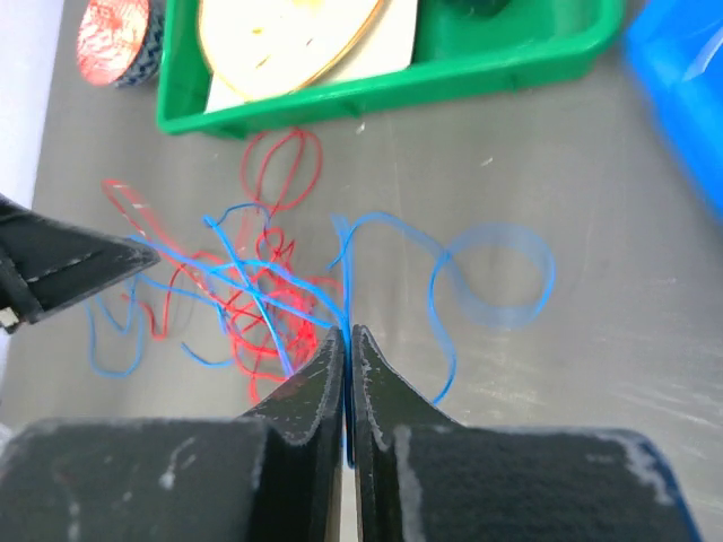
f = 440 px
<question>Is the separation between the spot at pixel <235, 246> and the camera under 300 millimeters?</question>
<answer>no</answer>
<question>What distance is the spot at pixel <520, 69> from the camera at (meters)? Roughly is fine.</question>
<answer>about 0.26 meters</answer>
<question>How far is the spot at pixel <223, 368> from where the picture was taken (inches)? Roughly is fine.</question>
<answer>about 17 inches</answer>
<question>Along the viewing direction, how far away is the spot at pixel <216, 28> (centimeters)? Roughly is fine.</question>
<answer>about 41 centimeters</answer>
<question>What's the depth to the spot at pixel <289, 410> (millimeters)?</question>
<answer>about 80 millimeters</answer>
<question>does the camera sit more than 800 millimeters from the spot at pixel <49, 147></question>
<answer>no</answer>
